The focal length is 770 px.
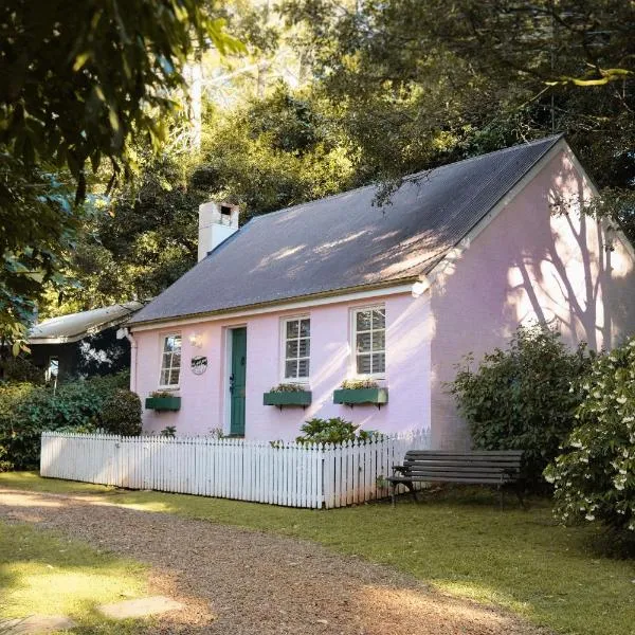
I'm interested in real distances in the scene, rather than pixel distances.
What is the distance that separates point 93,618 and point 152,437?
9.50 meters

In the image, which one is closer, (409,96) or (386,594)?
(386,594)

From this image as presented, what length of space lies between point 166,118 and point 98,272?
72.3 ft

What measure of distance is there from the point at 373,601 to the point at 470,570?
5.32ft

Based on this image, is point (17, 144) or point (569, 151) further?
point (569, 151)

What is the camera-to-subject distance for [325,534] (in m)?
9.42

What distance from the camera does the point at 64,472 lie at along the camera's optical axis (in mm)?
16797

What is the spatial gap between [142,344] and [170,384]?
5.27 feet

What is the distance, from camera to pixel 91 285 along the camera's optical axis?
25859mm

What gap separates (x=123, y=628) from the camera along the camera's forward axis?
529 centimetres

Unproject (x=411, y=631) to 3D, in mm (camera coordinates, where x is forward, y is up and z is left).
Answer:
(5340, -2165, -646)

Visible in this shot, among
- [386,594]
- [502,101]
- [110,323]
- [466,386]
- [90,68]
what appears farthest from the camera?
[110,323]

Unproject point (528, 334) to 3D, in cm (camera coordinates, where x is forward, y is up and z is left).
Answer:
(1397, -32, -381)

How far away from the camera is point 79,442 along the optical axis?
16.5 metres

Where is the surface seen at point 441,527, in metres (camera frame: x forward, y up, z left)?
(9.89, -2.69, -1.59)

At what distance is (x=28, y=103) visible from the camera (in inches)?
126

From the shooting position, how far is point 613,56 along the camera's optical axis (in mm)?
9953

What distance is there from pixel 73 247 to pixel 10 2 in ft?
10.4

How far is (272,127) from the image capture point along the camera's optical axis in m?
28.9

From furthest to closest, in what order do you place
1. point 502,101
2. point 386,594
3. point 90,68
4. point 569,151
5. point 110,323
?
point 110,323 → point 569,151 → point 502,101 → point 386,594 → point 90,68

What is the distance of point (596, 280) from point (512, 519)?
8469 mm

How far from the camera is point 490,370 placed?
12883mm

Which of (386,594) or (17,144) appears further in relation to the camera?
(386,594)
